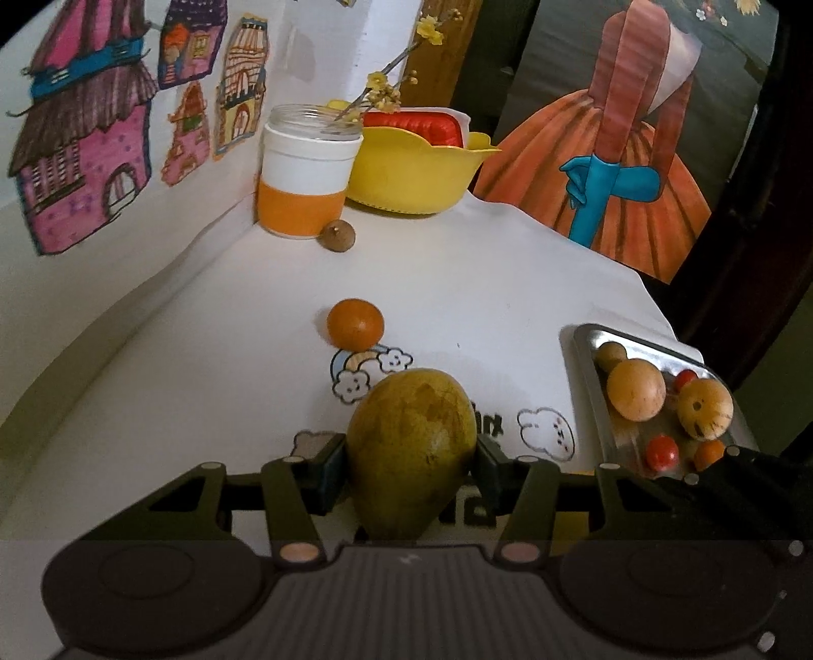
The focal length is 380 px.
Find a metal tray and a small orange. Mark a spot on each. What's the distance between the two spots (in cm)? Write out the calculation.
Metal tray: pixel (622, 438), depth ≈ 22.4 cm
Small orange: pixel (354, 322), depth ≈ 20.9 cm
Offset across the image ≈ 19.2 cm
Depth offset = 22.4 - 20.9 = 1.5 cm
Distance = sqrt(offset across the image^2 + depth offset^2) = sqrt(19.2^2 + 1.5^2) = 19.3 cm
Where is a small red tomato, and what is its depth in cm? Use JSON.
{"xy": [661, 450], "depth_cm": 20.1}
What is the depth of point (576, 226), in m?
0.763
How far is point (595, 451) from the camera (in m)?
0.210
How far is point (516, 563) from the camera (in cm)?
5.7
